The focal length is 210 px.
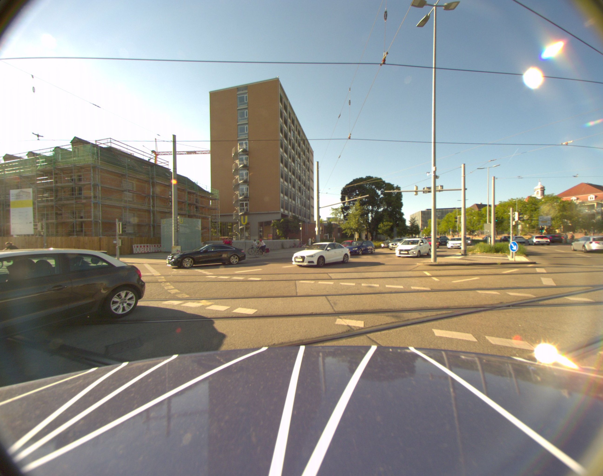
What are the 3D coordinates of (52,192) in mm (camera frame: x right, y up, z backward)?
(-31541, 6066, -26719)

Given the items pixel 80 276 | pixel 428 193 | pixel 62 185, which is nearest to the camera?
pixel 80 276

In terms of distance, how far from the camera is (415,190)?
753 inches

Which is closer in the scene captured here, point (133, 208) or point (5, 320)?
point (5, 320)

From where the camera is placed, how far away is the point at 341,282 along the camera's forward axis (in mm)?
8072

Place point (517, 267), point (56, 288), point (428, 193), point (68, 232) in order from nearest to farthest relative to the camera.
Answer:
point (56, 288), point (517, 267), point (428, 193), point (68, 232)

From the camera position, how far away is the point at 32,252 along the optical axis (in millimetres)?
20197

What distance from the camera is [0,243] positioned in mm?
20574

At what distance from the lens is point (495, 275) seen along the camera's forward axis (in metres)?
9.24

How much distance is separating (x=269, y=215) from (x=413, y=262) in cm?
3836

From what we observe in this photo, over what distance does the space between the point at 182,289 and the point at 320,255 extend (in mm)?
7175

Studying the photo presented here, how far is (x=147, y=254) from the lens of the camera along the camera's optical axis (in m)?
24.1

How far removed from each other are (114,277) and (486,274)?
42.7 feet

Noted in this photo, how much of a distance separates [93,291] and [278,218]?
45.3 m

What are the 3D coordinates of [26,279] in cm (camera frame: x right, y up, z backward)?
(-434, -62, -333)

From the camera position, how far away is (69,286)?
3544 mm

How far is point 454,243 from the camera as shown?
26.5 m

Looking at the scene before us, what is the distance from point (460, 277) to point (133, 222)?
111ft

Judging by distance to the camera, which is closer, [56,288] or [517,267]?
[56,288]

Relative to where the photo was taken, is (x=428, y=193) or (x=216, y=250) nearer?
(x=216, y=250)

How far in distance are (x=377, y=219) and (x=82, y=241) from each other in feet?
184

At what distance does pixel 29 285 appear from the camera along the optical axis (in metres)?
3.32

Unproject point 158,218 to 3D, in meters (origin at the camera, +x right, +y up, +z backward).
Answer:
(-21.06, 3.13, -30.86)
